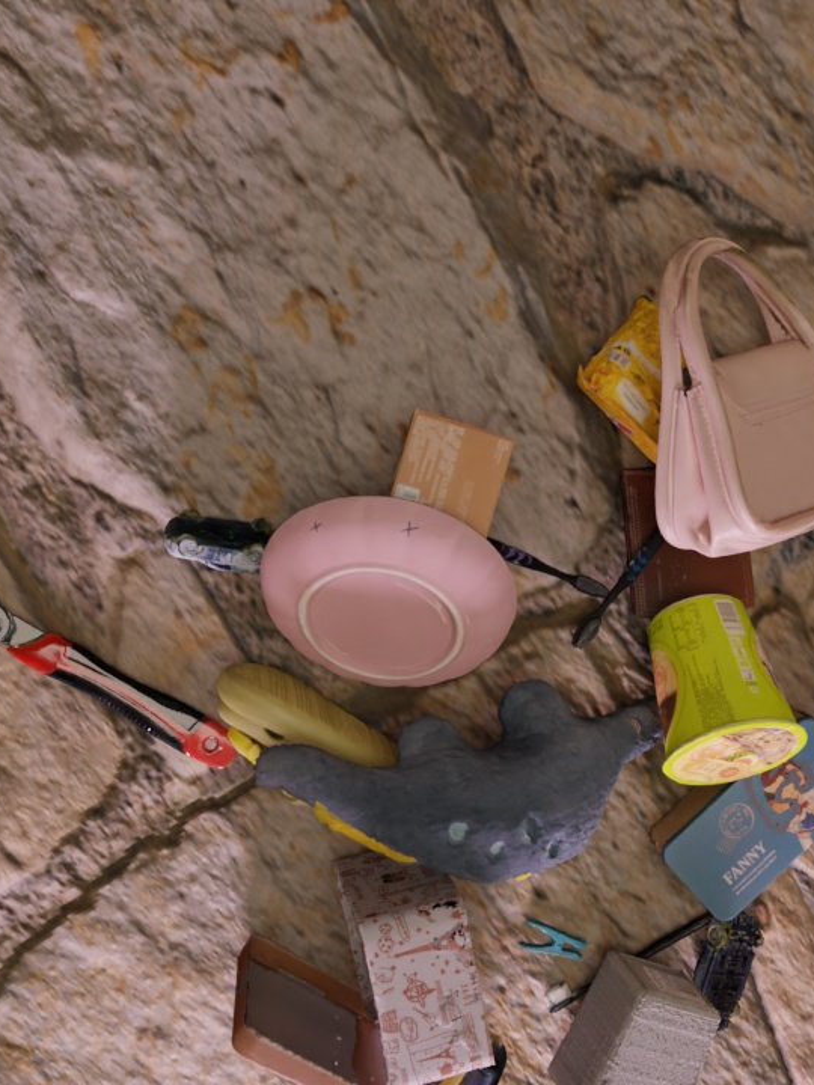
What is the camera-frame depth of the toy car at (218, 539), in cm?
104.9
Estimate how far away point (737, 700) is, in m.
1.021
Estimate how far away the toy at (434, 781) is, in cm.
102.6
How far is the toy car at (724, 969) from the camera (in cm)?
114.7
